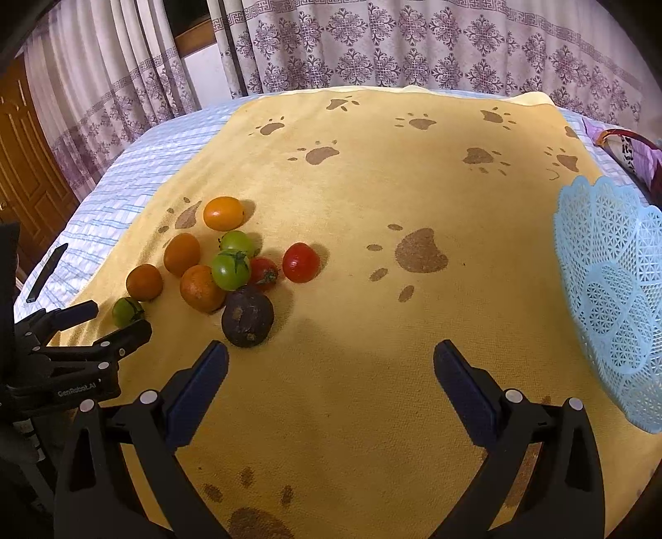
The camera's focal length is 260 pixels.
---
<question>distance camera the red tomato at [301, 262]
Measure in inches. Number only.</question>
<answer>7.0</answer>
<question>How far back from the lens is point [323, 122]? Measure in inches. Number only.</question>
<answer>13.7</answer>
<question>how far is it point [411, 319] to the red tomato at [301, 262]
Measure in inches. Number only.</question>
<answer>3.3</answer>
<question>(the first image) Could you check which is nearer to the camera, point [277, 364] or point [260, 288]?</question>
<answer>point [277, 364]</answer>
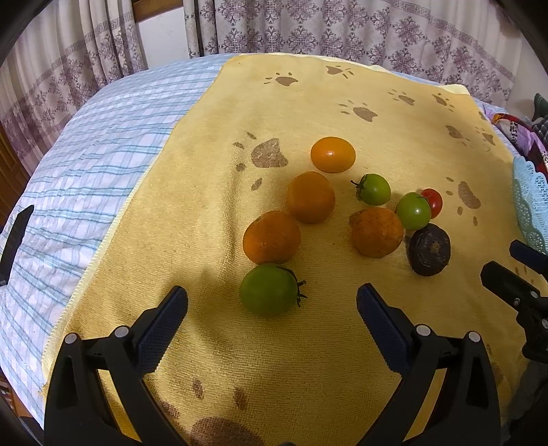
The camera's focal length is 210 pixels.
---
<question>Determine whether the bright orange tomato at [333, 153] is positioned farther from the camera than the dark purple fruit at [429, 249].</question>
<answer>yep</answer>
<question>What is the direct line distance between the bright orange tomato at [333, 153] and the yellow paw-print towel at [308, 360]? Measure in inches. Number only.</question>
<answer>6.5</answer>
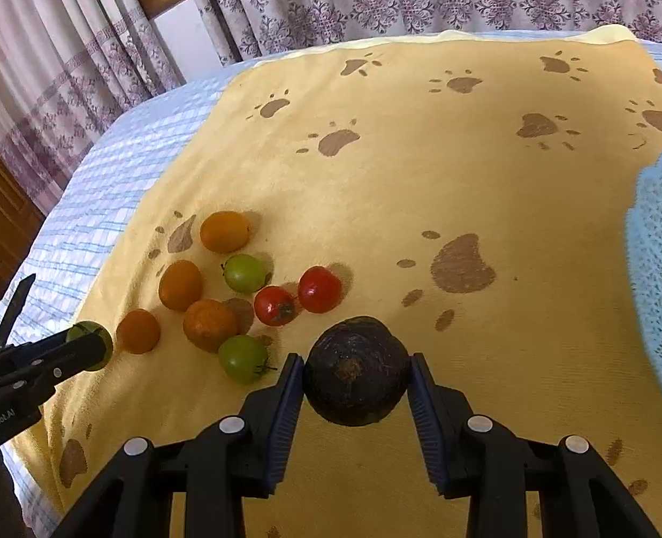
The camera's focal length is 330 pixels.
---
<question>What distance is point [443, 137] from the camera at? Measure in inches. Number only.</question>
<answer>10.3</answer>
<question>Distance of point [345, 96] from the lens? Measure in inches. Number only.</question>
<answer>14.0</answer>
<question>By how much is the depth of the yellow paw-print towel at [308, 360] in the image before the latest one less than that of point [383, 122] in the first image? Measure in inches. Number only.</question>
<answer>8.4</answer>
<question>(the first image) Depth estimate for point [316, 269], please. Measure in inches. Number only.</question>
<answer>7.3</answer>
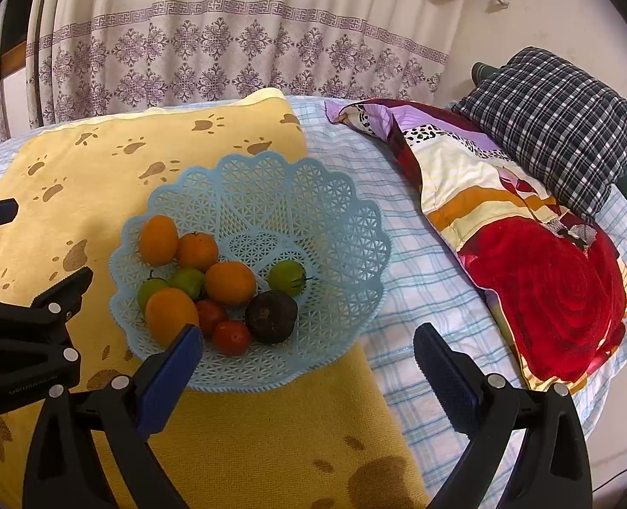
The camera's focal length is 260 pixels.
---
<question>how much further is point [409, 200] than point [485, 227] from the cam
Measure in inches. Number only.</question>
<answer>4.0</answer>
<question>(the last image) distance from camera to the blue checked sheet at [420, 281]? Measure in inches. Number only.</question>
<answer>9.7</answer>
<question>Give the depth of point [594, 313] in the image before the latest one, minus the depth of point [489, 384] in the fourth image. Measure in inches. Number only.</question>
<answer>3.1</answer>
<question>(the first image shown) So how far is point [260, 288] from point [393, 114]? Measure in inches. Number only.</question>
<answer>13.1</answer>
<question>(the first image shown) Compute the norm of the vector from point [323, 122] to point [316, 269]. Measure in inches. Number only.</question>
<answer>11.1</answer>
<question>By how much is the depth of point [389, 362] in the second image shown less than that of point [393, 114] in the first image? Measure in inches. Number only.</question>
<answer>10.6</answer>
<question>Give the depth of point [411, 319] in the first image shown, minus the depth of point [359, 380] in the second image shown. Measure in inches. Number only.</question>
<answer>2.2</answer>
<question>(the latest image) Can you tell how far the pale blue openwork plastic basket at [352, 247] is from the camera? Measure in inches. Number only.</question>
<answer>8.5</answer>
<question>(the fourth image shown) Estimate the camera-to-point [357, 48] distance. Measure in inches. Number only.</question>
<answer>26.2</answer>
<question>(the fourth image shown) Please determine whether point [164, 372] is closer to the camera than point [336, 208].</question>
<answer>yep</answer>
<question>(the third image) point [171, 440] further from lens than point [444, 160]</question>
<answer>nope</answer>
